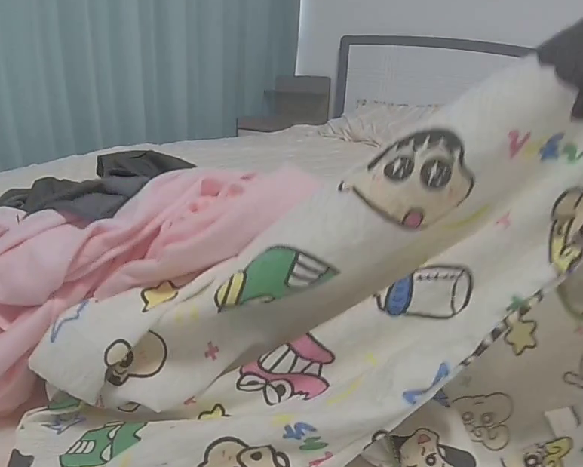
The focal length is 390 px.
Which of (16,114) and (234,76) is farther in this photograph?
(234,76)

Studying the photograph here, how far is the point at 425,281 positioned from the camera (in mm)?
142

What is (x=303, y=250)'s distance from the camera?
146mm

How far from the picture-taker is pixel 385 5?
1.68 metres

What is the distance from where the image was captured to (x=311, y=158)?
1.12 meters

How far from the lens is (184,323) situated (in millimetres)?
155

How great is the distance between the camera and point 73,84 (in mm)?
1312

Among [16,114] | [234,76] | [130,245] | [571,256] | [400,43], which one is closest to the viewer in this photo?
[571,256]

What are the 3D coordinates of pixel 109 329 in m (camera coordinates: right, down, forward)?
(-0.080, 0.040, 0.157)

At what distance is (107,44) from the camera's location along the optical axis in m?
1.36

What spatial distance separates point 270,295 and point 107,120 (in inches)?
60.66

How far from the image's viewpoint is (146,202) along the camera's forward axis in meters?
0.19

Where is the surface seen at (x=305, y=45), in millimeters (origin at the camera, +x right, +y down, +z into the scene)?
(85, -986, 2045)

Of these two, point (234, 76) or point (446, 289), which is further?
point (234, 76)

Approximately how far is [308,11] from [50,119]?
1369mm

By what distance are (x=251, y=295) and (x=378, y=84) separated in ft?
5.88

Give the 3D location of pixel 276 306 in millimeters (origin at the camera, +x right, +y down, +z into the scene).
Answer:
(-6, 28, 152)

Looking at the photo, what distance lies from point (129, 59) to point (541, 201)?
1.63m

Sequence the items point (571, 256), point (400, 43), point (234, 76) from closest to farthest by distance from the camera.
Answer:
point (571, 256), point (400, 43), point (234, 76)

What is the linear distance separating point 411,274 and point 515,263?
0.125 feet

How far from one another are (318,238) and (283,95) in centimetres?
205.1

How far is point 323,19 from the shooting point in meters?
1.93

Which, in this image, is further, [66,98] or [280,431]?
[66,98]
